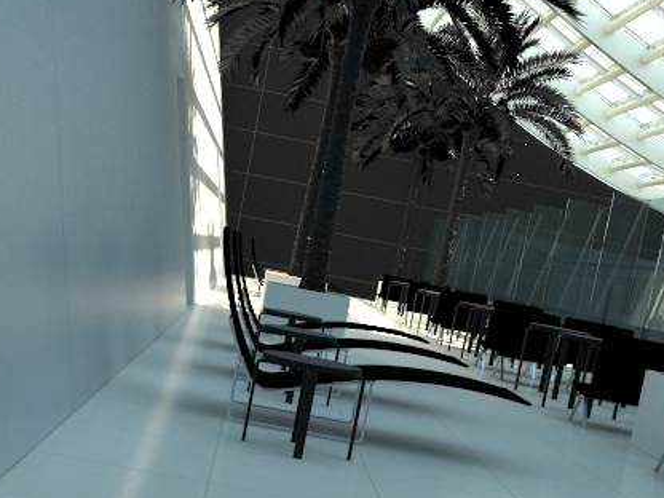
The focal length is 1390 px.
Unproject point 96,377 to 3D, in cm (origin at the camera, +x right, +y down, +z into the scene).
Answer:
(-147, 80, 858)

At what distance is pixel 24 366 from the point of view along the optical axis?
6053 mm

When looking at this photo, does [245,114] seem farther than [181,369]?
Yes

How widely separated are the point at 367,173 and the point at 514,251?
14175 mm

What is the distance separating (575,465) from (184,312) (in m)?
9.42

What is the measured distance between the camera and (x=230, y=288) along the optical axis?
8.76 meters

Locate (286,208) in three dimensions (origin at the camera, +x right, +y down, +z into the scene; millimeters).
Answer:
(-1358, -1161, 41556)

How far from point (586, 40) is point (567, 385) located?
48.9 ft

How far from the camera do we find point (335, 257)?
4162cm

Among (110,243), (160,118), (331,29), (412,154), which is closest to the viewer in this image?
(110,243)

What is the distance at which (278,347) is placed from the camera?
11548 mm

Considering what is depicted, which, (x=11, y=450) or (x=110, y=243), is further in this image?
(x=110, y=243)

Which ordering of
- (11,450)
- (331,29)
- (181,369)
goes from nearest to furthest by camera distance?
(11,450)
(181,369)
(331,29)

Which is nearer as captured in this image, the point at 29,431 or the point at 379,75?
the point at 29,431

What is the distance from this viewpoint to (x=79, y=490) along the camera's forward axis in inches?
214

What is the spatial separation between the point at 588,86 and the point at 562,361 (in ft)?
64.3

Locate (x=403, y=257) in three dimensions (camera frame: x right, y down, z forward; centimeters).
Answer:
(194, 28, 3854)

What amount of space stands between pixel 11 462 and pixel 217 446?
1.82 metres

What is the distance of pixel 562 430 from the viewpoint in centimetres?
1192

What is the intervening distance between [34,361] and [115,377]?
3244 millimetres

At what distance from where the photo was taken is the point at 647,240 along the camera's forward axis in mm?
19111

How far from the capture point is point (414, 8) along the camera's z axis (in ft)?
55.7

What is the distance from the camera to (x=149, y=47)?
14.1 metres
